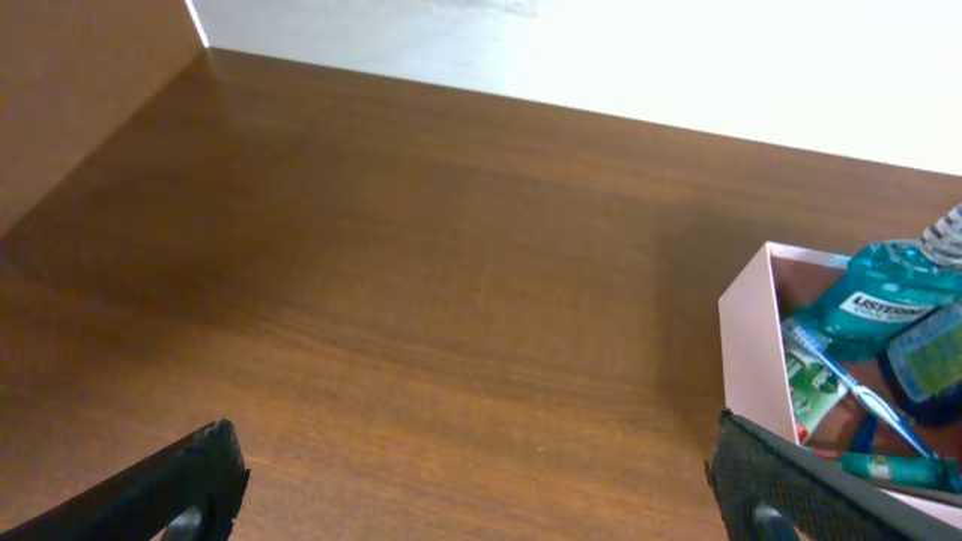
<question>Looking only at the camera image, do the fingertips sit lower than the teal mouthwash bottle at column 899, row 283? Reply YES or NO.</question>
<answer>YES</answer>
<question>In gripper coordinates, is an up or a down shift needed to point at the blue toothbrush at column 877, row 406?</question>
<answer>down</answer>
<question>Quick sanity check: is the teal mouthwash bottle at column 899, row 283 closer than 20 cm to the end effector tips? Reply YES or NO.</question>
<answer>NO</answer>
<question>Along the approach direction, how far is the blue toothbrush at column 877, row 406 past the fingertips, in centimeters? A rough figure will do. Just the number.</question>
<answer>24</answer>
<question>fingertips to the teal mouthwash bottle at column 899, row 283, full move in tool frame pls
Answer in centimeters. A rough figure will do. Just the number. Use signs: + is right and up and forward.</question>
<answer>[30, -9, 24]</answer>
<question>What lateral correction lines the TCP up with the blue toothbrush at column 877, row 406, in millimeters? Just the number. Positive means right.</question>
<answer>323</answer>
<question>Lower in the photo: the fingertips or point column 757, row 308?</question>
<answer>the fingertips</answer>
